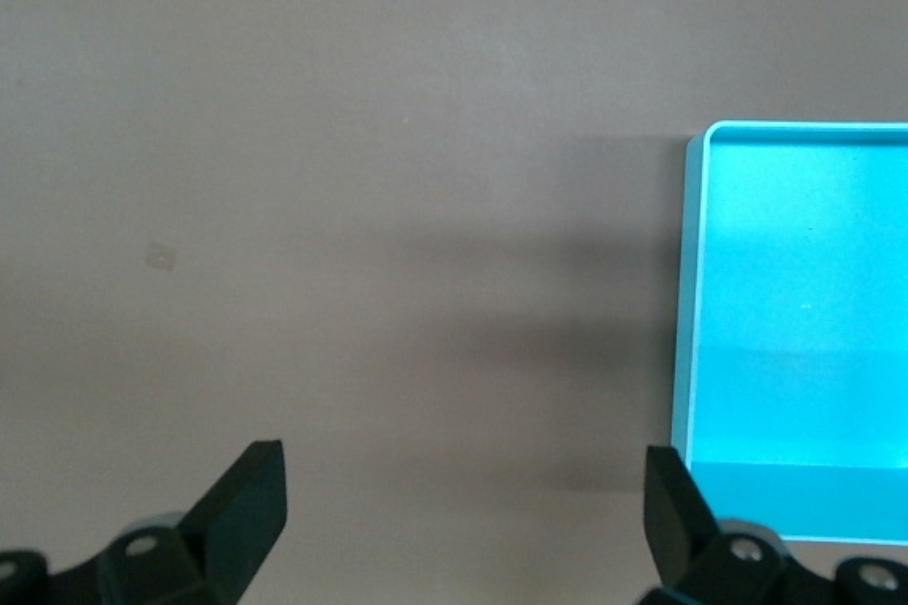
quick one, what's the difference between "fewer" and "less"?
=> "Fewer" usually goes with things you can count, while "less" goes with amounts you can't.
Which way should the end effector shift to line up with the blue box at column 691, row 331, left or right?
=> right
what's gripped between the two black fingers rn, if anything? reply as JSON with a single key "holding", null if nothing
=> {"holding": null}
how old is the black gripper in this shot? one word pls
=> Unknown
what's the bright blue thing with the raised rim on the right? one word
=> Tray
